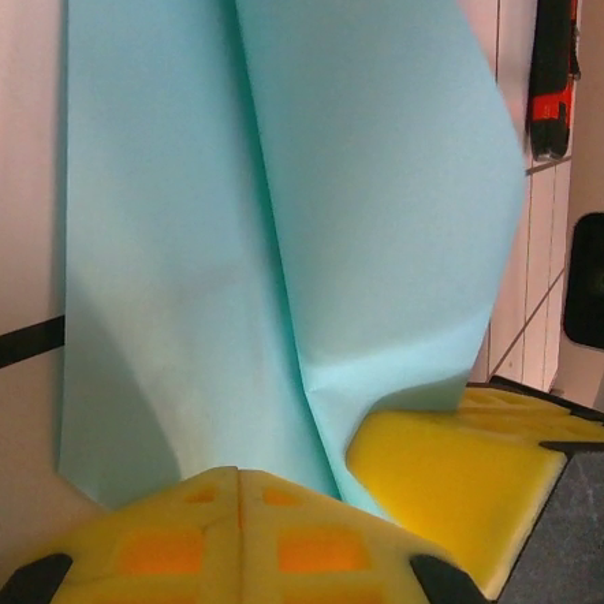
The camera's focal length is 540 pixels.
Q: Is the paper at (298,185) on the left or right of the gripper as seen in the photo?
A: right
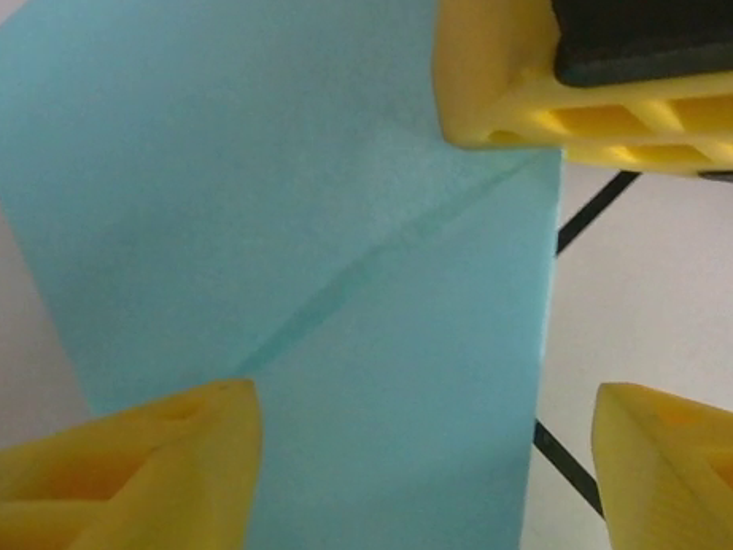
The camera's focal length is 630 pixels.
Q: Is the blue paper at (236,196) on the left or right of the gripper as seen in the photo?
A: left
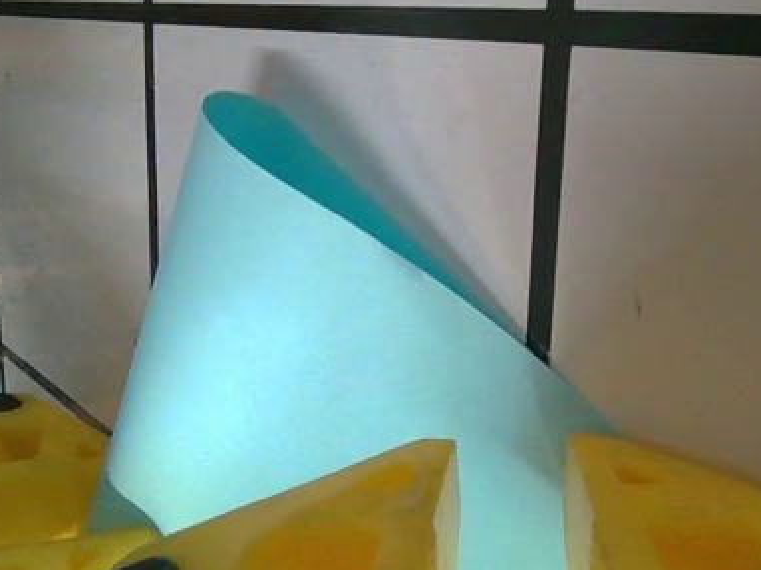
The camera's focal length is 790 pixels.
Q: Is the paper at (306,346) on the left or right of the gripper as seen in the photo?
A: left
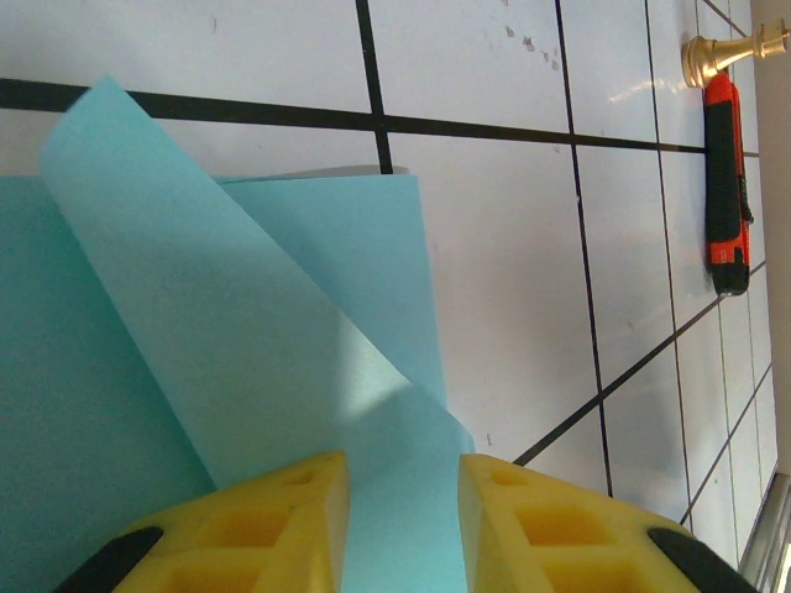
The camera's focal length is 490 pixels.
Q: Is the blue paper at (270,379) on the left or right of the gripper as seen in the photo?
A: left
